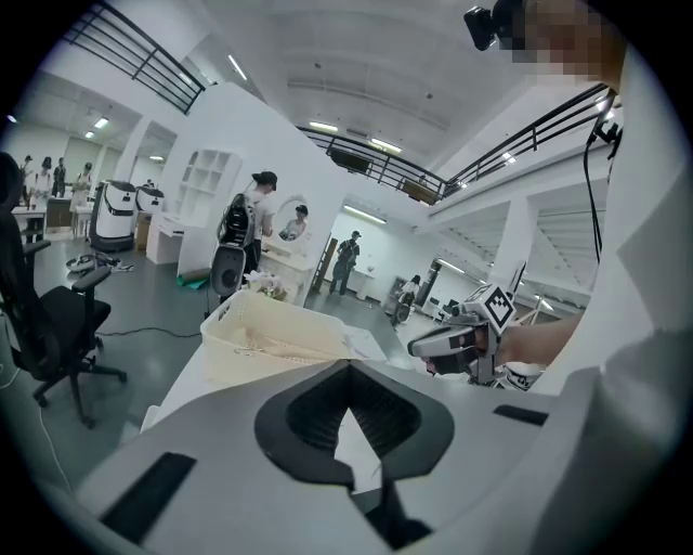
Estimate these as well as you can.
Q1. what is distance of the spot at column 291, row 208 to the camera
A1. 2.1 m

Q2. What's the distance from my viewpoint to the spot at column 478, row 205?
A2. 1.8 m

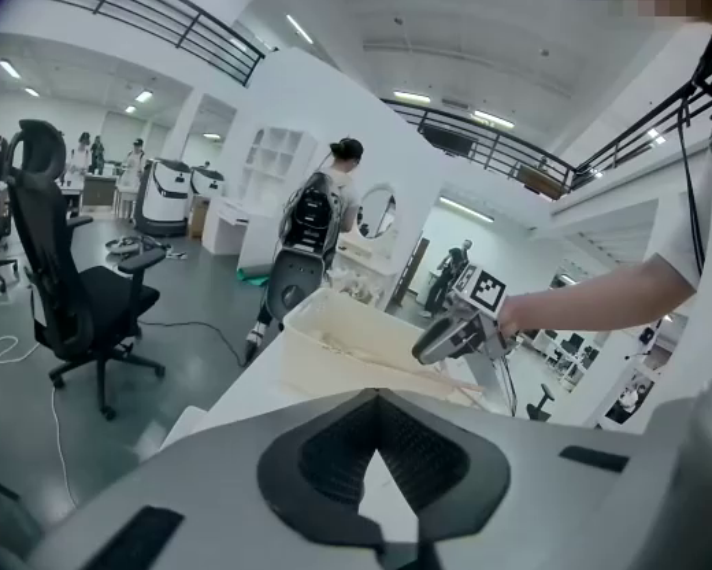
Q3. what is distance of the spot at column 484, row 110 to the camera
A3. 4.2 m

Q4. What's the distance from my viewpoint to the spot at column 222, row 328?
A4. 1.6 m

